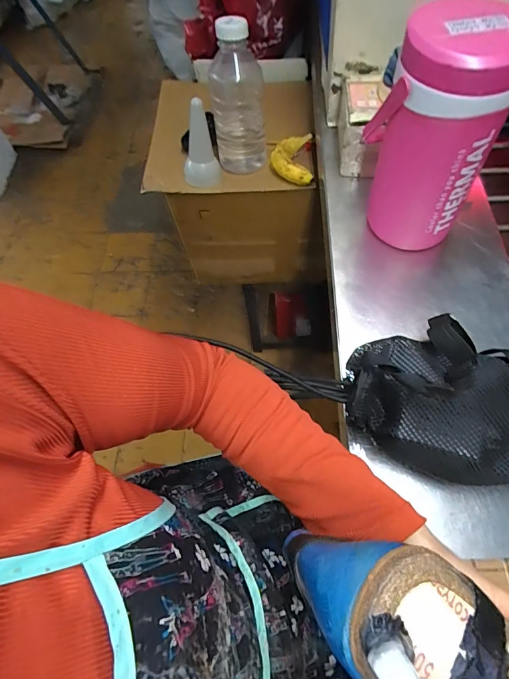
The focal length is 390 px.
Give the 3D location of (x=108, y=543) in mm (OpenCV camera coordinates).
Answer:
(-64, 91, 174)

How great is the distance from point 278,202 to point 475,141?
41.5 centimetres

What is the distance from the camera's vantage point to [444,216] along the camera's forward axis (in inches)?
18.57

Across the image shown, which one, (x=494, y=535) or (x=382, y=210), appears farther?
(x=382, y=210)

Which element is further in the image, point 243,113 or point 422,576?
point 243,113

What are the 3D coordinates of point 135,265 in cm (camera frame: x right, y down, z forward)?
(-49.3, -30.8, 168.7)

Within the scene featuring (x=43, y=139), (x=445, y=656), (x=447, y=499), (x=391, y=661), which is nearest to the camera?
(x=391, y=661)

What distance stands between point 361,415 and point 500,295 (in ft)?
0.925

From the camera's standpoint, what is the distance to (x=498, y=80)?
334 millimetres

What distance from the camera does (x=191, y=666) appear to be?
162 millimetres

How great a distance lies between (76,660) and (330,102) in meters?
0.740

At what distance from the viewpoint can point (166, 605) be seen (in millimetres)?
169

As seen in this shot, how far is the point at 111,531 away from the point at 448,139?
446 mm

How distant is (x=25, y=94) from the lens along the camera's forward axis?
203.2 cm

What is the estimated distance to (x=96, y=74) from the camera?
2257 millimetres

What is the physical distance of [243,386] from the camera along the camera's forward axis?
0.329 m

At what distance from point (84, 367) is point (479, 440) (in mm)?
312

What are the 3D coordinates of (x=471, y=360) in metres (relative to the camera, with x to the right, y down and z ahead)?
(0.188, 0.019, 0.321)

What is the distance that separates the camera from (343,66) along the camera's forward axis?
59.5 cm

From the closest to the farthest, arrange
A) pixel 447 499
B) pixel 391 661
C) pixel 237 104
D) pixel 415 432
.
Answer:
1. pixel 391 661
2. pixel 415 432
3. pixel 447 499
4. pixel 237 104

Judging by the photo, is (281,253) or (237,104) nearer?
(237,104)

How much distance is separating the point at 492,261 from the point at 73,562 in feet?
1.850

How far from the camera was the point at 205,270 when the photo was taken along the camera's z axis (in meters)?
0.963
